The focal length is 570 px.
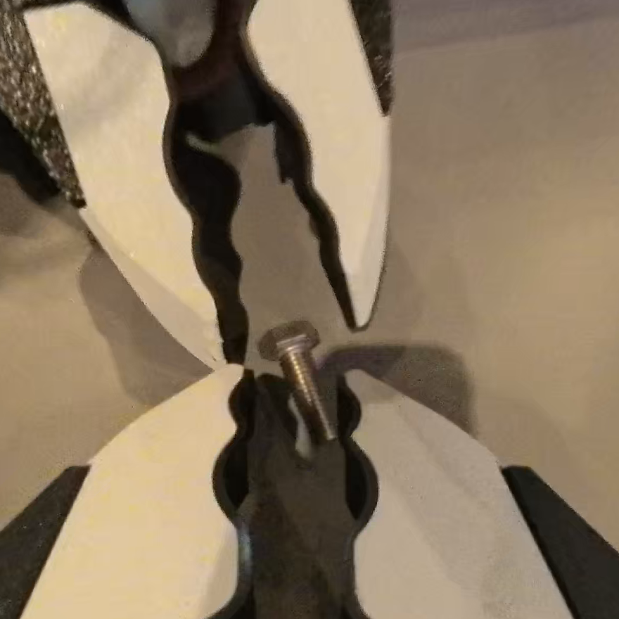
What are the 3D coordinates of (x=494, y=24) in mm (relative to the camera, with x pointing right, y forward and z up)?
(74, 260, 110)

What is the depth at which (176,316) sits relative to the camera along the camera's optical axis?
0.153 m

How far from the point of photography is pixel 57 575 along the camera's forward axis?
68 mm

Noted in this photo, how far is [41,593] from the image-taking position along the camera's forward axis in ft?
0.215

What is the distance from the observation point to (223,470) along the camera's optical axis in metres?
0.091

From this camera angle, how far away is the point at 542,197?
21.7cm

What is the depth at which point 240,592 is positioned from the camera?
0.066 metres

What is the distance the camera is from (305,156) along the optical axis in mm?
157

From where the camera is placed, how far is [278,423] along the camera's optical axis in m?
0.169

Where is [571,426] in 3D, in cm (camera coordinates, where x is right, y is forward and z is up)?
(8.1, 17.3, -3.8)

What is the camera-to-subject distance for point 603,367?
0.183 metres
